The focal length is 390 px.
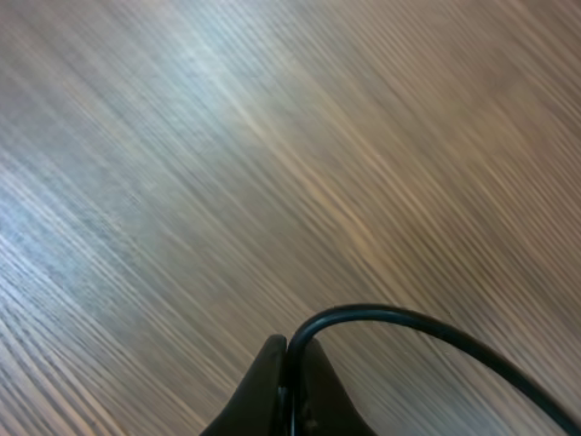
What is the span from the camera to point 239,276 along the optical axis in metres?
0.164

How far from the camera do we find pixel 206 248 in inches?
6.46

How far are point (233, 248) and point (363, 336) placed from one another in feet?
0.214

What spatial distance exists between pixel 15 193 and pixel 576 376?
24.9cm

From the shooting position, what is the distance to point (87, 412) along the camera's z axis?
17.0cm

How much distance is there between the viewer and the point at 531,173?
0.158m

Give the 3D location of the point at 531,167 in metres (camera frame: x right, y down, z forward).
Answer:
(0.099, -0.021, 0.158)

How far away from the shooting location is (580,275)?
0.159 metres

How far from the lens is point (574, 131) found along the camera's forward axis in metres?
0.157

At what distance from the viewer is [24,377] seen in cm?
17.1

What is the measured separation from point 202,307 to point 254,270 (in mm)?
27

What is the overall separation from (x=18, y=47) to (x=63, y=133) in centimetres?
4.0

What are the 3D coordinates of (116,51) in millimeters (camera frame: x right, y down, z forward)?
(-71, -68, 161)

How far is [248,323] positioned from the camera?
16.5 centimetres

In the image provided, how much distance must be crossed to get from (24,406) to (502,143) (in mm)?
232

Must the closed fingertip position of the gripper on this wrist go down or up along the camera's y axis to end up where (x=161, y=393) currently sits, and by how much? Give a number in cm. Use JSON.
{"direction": "down", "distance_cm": 4.1}

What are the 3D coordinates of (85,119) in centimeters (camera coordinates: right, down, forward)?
(-8.5, -4.1, 16.3)

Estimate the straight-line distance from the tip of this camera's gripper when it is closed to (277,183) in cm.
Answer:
8.2

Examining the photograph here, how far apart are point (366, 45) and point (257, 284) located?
4.21 inches

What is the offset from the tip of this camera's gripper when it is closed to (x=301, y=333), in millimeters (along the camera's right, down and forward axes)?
(4, 13, 65)

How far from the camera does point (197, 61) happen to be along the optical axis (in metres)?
0.160

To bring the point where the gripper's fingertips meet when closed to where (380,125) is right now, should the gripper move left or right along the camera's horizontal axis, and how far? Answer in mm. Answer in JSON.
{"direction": "right", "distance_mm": 36}
